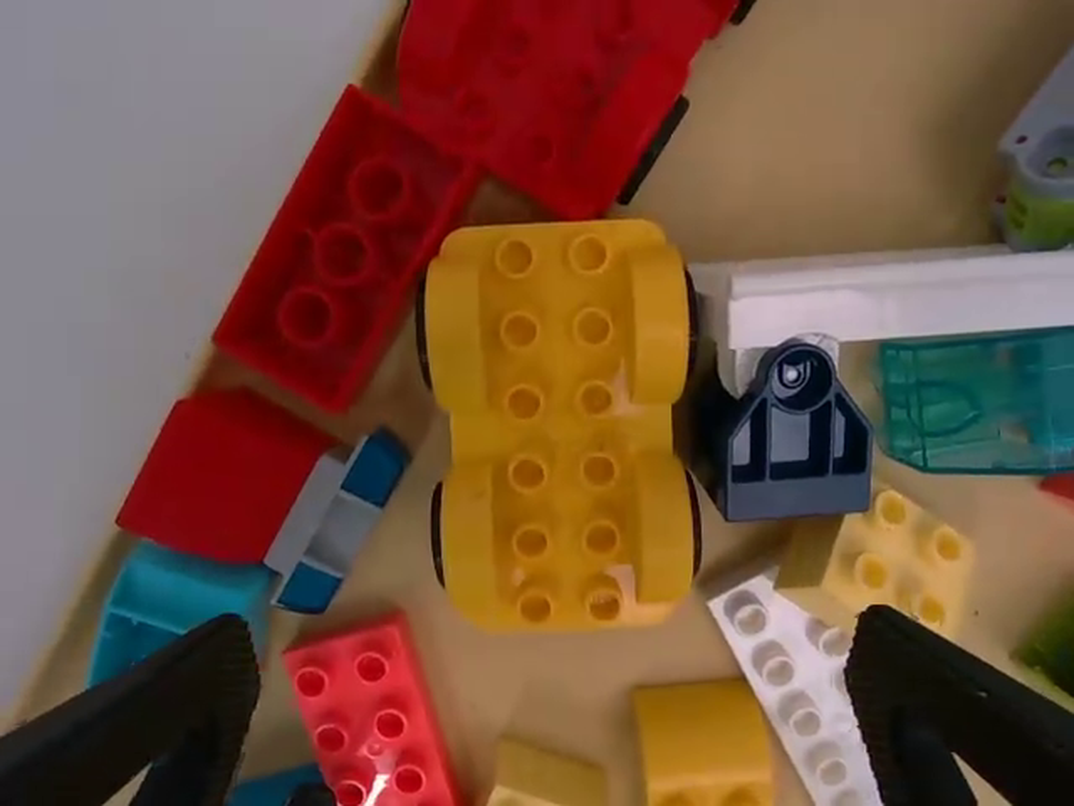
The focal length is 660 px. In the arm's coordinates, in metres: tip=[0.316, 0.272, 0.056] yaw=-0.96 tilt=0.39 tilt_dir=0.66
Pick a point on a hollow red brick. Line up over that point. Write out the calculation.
Hollow red brick: pixel (344, 252)
Where the gripper would land: (559, 539)
Error right in the image ≈ -0.049 m
Error up in the image ≈ 0.067 m
Image right, in the arm's axes = (cos(yaw), sin(yaw)) = (cos(-0.96), sin(-0.96)) = (0.574, -0.819)
Image up, in the arm's axes = (-sin(yaw), cos(yaw)) = (0.819, 0.574)
Move = error right * image right + error up * image up = -0.049 * (0.574, -0.819) + 0.067 * (0.819, 0.574) = (0.027, 0.079) m
Goal = tip + move = (0.316, 0.272) + (0.027, 0.079) = (0.343, 0.351) m
Length of the move = sqrt(0.027^2 + 0.079^2) = 0.083 m
Lined up to begin with (within 0.02 m)? 0.083 >= 0.02, so no
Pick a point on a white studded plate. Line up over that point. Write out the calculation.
White studded plate: pixel (789, 674)
Where the gripper would land: (559, 539)
Error right in the image ≈ 0.062 m
Error up in the image ≈ -0.042 m
Image right, in the arm's axes = (cos(yaw), sin(yaw)) = (cos(-0.96), sin(-0.96)) = (0.574, -0.819)
Image up, in the arm's axes = (-sin(yaw), cos(yaw)) = (0.819, 0.574)
Move = error right * image right + error up * image up = 0.062 * (0.574, -0.819) + (-0.042) * (0.819, 0.574) = (0.001, -0.075) m
Goal = tip + move = (0.316, 0.272) + (0.001, -0.075) = (0.317, 0.197) m
Length of the move = sqrt(0.001^2 + (-0.075)^2) = 0.075 m
Lined up to begin with (within 0.02 m)? 0.075 >= 0.02, so no
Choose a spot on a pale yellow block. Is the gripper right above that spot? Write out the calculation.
Pale yellow block: pixel (890, 563)
Where the gripper would land: (559, 539)
Error right in the image ≈ 0.078 m
Error up in the image ≈ -0.006 m
Image right, in the arm's axes = (cos(yaw), sin(yaw)) = (cos(-0.96), sin(-0.96)) = (0.574, -0.819)
Image up, in the arm's axes = (-sin(yaw), cos(yaw)) = (0.819, 0.574)
Move = error right * image right + error up * image up = 0.078 * (0.574, -0.819) + (-0.006) * (0.819, 0.574) = (0.040, -0.067) m
Goal = tip + move = (0.316, 0.272) + (0.040, -0.067) = (0.356, 0.205) m
Length of the move = sqrt(0.040^2 + (-0.067)^2) = 0.078 m
Lined up (within 0.02 m)? 0.078 >= 0.02, so no
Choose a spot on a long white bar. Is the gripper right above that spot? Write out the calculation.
Long white bar: pixel (890, 301)
Where the gripper would land: (559, 539)
Error right in the image ≈ 0.067 m
Error up in the image ≈ 0.054 m
Image right, in the arm's axes = (cos(yaw), sin(yaw)) = (cos(-0.96), sin(-0.96)) = (0.574, -0.819)
Image up, in the arm's axes = (-sin(yaw), cos(yaw)) = (0.819, 0.574)
Move = error right * image right + error up * image up = 0.067 * (0.574, -0.819) + 0.054 * (0.819, 0.574) = (0.083, -0.024) m
Goal = tip + move = (0.316, 0.272) + (0.083, -0.024) = (0.399, 0.248) m
Length of the move = sqrt(0.083^2 + (-0.024)^2) = 0.086 m
Lined up (within 0.02 m)? 0.086 >= 0.02, so no
